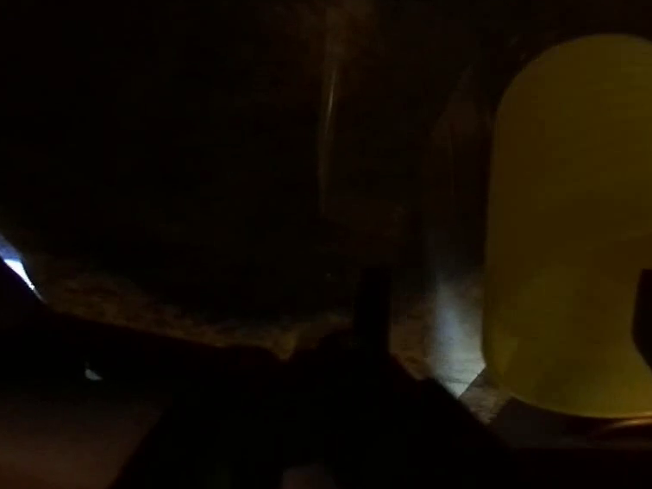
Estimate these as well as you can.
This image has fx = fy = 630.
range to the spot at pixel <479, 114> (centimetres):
20
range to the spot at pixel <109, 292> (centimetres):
29
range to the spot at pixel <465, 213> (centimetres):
23
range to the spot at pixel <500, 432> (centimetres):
33
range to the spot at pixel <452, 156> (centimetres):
21
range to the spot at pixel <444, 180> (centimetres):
22
